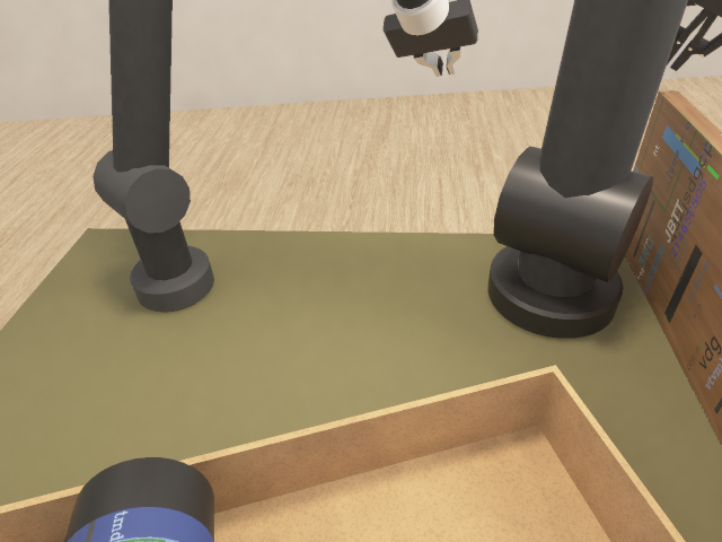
- pixel (x=475, y=220) camera distance: 218.4 cm
- pixel (x=120, y=449) depth value: 46.0 cm
- depth of pixel (x=484, y=212): 222.7 cm
- pixel (x=430, y=55) vs pixel (x=332, y=390) farther: pixel (x=430, y=55)
